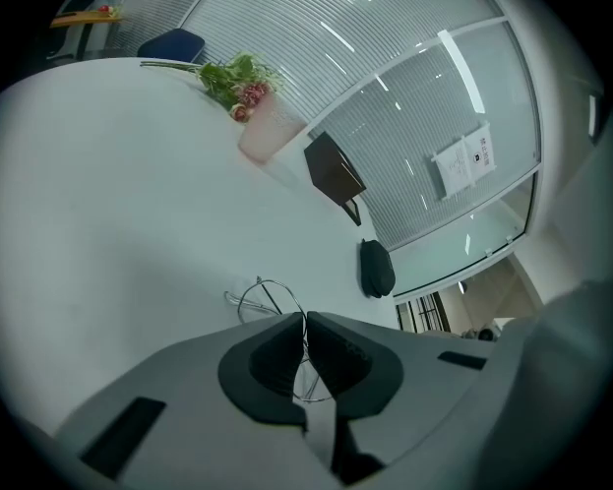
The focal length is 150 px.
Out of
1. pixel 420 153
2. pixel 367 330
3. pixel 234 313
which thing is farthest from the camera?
pixel 420 153

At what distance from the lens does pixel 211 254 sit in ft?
0.36

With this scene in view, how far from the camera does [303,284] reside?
0.17 metres

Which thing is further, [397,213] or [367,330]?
[397,213]

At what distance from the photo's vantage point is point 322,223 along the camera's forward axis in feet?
0.95

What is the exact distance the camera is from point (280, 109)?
0.486 feet

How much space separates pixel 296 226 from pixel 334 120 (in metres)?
0.70

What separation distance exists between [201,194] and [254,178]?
3.55 inches

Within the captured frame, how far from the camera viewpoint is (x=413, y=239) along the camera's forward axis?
3.486 feet

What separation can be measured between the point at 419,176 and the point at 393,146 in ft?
0.85

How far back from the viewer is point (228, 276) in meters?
0.11

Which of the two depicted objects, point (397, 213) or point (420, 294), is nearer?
point (397, 213)

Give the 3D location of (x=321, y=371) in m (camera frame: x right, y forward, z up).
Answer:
(0.011, 0.085, -0.088)

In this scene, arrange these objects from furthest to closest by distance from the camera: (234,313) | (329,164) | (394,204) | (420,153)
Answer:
(394,204)
(420,153)
(329,164)
(234,313)

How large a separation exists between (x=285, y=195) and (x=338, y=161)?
173 mm

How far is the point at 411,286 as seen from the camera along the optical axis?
5.605ft

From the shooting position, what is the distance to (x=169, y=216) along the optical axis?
9.2cm

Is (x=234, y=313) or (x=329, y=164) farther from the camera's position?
(x=329, y=164)

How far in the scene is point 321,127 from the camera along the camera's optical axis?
617 mm

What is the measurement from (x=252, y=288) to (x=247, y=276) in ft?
0.04

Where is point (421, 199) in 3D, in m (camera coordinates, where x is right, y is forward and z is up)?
(0.755, 0.812, 0.295)

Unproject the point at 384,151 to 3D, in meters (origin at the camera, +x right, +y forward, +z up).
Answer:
(0.414, 0.657, 0.495)

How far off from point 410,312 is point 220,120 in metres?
3.14
